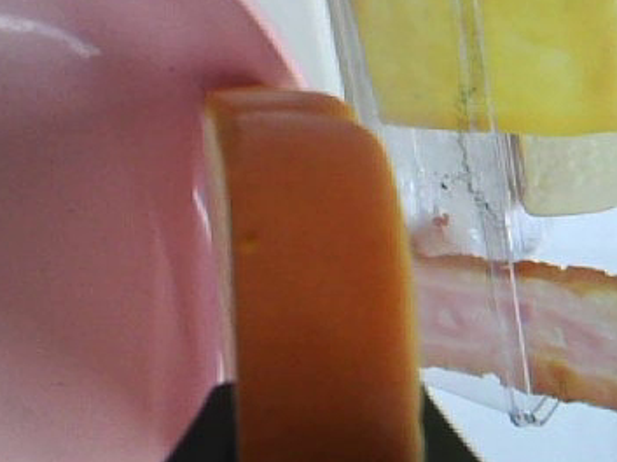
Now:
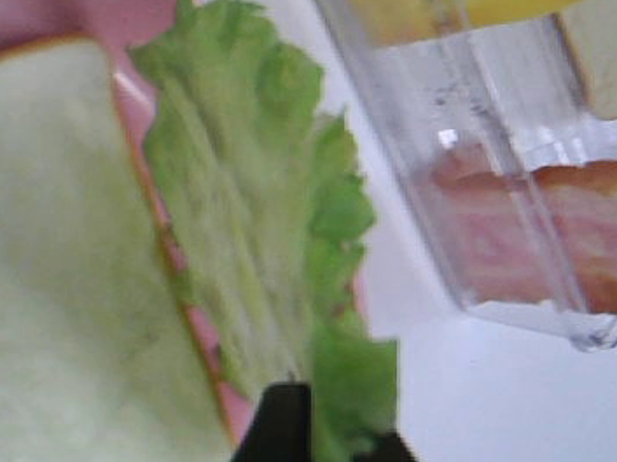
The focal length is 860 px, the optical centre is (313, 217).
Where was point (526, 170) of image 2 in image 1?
[511, 261]
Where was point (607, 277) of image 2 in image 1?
[559, 365]
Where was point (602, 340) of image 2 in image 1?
[535, 418]
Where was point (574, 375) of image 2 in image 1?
[473, 436]
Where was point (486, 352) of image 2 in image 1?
hidden
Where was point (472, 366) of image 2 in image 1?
hidden
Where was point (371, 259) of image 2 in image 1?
hidden
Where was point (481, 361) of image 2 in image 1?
hidden
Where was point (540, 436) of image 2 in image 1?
out of view
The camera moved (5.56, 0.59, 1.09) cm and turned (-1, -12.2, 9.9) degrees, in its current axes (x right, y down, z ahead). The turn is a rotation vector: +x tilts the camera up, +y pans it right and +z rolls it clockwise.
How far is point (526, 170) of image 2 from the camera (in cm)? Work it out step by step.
In image 1: (511, 261)
Lens distortion: small
With the camera's turn undone = (511, 261) rotated by (1, 12.2, -9.9) degrees = (720, 195)
Parallax in x = 720 - 526 = 194 px
Pixels from centre = 720 - 313 = 407 px
Depth = (focal length × move right - pixels from centre × move ahead) / parallax = (860 × 5.56 - 407 × 1.09) / 194 = (4781.6 - 443.63) / 194 = 4337.97 / 194 = 22.4 cm
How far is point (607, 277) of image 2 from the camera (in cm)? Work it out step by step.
In image 1: (559, 365)
Lens distortion: small
With the camera's turn undone = (559, 365) rotated by (1, 12.2, -9.9) degrees = (795, 297)
Parallax in x = 795 - 607 = 188 px
Pixels from centre = 795 - 313 = 482 px
Depth = (focal length × move right - pixels from centre × move ahead) / parallax = (860 × 5.56 - 482 × 1.09) / 188 = (4781.6 - 525.38) / 188 = 4256.22 / 188 = 22.6 cm
